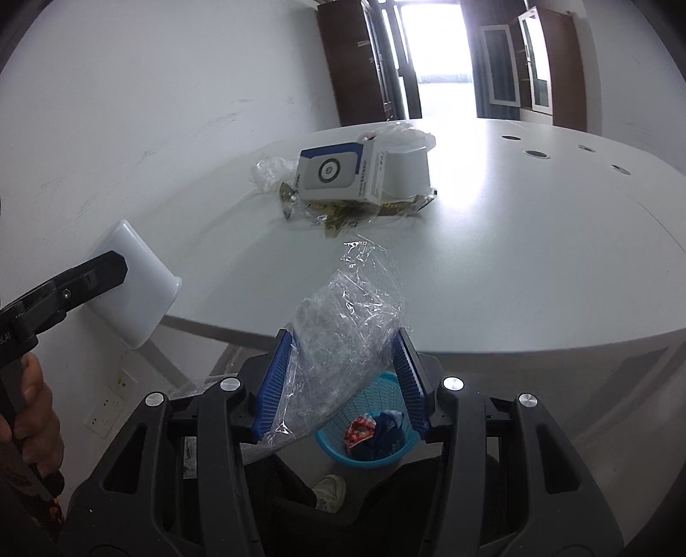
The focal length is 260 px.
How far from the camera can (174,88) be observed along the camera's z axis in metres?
0.689

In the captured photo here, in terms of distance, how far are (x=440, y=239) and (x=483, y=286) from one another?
76 millimetres

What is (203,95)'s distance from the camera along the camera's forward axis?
0.844m

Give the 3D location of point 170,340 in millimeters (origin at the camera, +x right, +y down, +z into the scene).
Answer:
(-634, 261, 809)

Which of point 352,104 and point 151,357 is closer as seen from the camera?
point 151,357

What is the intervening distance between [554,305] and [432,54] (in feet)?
12.719

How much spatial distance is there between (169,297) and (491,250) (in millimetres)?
263

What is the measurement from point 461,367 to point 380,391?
641 mm

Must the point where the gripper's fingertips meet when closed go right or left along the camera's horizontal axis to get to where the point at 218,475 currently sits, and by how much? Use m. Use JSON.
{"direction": "left", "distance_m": 0.029}

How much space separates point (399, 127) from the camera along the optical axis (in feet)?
1.129

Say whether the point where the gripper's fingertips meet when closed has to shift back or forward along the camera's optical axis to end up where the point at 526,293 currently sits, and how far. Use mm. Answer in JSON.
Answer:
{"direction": "forward", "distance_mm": 38}

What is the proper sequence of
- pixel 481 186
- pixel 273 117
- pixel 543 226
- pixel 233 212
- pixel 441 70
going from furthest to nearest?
pixel 441 70 > pixel 273 117 > pixel 233 212 > pixel 481 186 > pixel 543 226

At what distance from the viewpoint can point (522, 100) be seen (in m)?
2.025

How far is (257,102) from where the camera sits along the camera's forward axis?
1197 mm

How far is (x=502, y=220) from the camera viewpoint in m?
0.253

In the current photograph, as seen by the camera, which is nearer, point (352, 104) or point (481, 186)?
point (481, 186)

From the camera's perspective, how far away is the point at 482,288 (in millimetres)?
184

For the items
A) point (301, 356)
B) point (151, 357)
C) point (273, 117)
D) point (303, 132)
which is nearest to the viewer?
point (301, 356)

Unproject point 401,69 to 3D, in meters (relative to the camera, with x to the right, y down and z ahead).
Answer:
(0.821, -2.710, 2.706)

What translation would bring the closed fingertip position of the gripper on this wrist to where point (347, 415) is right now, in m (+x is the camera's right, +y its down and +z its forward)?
(0.019, 0.428, 0.626)

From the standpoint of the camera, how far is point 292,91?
152.1 cm

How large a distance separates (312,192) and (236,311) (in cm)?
18.4

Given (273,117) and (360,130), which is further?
(273,117)

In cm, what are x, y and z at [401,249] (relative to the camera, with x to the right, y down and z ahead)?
(5.7, -2.1, 24.5)

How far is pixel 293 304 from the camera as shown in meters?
0.214

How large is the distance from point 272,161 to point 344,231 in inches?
11.73

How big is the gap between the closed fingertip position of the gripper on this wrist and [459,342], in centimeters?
7.9
